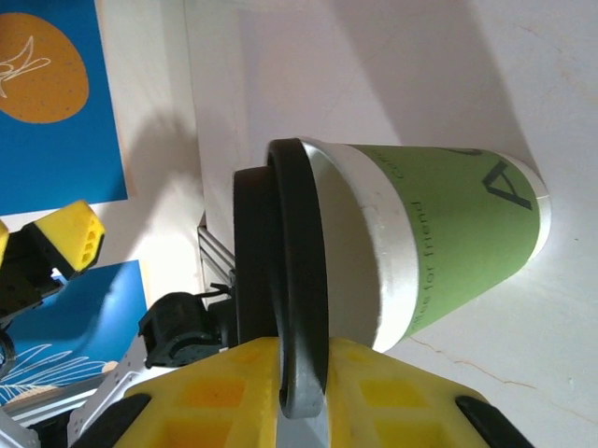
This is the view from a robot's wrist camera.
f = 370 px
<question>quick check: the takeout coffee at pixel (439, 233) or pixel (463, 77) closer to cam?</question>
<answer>The takeout coffee at pixel (439, 233) is closer to the camera.</answer>
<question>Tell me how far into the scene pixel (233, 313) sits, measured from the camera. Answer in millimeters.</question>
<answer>About 481mm from the camera.</answer>
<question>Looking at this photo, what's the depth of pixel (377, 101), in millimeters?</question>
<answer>Depth: 244mm.</answer>
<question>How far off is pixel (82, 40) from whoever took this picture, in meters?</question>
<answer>Roughly 0.60m.</answer>
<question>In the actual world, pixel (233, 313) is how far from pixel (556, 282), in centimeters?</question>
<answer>roughly 39cm</answer>
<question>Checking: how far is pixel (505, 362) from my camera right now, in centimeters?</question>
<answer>I'd estimate 19cm.</answer>
